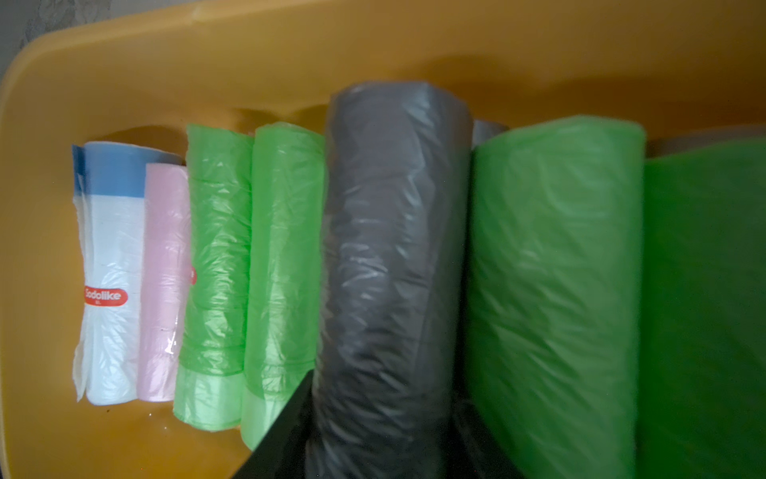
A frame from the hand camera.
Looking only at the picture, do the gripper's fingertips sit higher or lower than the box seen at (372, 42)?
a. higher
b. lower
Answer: b. lower
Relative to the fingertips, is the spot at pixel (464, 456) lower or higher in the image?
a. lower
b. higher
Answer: a. lower
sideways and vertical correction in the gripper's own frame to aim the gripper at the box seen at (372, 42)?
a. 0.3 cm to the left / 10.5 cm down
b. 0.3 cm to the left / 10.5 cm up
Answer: b. 0.3 cm to the left / 10.5 cm up
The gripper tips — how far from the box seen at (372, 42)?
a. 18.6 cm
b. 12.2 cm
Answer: b. 12.2 cm
